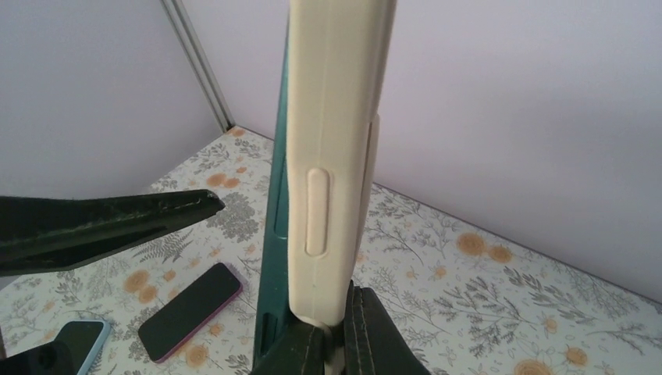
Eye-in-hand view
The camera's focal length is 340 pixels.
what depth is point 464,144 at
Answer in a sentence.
It's roughly 42.6 cm from the lens.
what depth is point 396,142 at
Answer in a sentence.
It's roughly 50.7 cm from the lens.
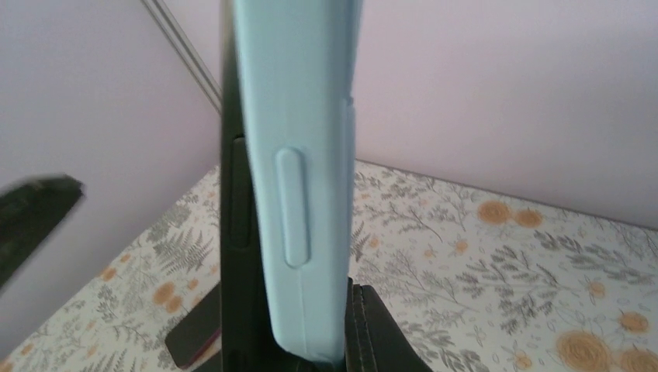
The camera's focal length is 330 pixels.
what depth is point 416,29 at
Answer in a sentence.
It's roughly 35.5 cm from the lens.
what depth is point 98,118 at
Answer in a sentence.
It's roughly 64.5 cm from the lens.
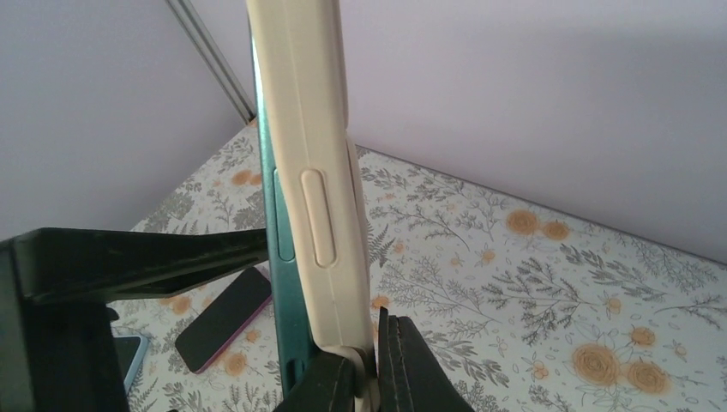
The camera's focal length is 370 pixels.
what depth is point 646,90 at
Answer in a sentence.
It's roughly 30.0 cm from the lens.
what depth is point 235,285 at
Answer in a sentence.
It's roughly 53.0 cm from the lens.
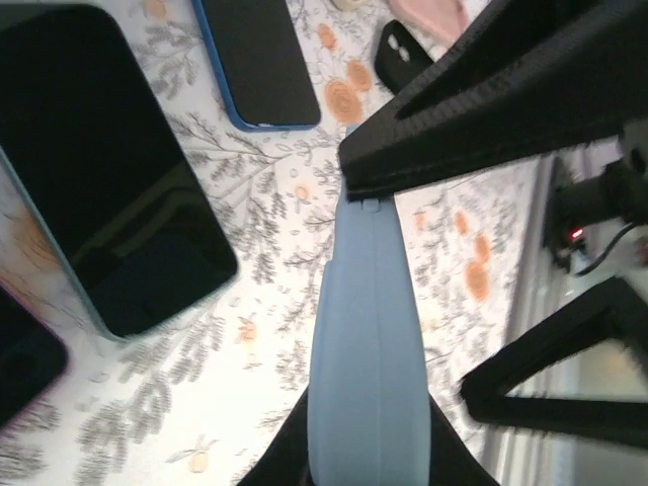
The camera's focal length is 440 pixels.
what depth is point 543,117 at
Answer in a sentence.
It's roughly 6.7 cm from the lens.
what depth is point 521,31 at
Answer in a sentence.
It's roughly 9.2 cm from the lens.
